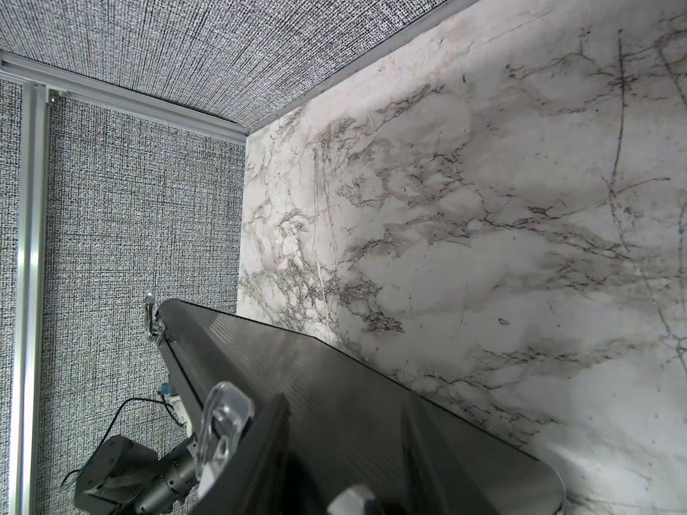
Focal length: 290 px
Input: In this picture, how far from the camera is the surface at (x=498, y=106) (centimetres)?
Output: 26.0
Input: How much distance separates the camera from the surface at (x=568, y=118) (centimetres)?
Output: 21.8
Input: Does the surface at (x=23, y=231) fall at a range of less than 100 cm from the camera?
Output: yes
